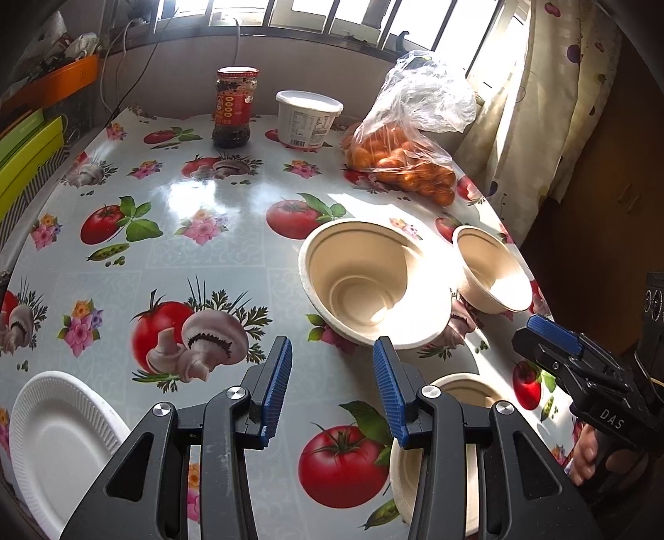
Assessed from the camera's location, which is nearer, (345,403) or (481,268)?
(345,403)

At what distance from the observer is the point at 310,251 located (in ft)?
0.660

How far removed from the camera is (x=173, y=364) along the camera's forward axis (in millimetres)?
161

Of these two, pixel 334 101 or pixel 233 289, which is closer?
pixel 233 289

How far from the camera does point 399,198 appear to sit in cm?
38.3

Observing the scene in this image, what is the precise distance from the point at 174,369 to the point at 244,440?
13.5cm

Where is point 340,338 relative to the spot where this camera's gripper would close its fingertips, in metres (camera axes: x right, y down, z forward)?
(0.009, 0.016, 0.082)

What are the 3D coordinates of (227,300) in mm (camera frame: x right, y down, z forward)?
(-88, 18, 206)

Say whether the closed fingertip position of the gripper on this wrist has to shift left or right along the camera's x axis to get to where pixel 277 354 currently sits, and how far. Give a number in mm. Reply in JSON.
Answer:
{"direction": "left", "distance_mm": 22}

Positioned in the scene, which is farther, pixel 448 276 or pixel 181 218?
pixel 448 276

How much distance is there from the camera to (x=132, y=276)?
189mm

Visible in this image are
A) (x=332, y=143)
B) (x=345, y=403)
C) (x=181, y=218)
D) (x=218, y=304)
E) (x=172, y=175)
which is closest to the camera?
(x=345, y=403)

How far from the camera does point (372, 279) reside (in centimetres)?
25.3

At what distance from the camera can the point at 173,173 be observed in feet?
0.948

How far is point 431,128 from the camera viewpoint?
0.328 metres

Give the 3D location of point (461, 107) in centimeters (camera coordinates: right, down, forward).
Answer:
(18.0, -23.6, 25.7)

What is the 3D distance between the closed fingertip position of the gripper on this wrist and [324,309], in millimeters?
37

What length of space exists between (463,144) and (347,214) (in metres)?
0.595

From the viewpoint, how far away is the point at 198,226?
9.64 inches

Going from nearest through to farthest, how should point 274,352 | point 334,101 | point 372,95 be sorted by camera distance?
point 274,352
point 334,101
point 372,95

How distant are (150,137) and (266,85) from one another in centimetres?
28.7

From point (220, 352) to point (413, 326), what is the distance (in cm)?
15.6

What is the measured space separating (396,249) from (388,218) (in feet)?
0.353

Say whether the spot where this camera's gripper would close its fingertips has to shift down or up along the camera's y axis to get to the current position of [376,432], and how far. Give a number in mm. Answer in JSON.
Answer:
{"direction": "down", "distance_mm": 84}

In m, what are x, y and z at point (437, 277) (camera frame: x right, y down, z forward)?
(0.096, -0.002, 0.215)

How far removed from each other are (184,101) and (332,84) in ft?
1.181

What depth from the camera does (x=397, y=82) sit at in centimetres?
30.0
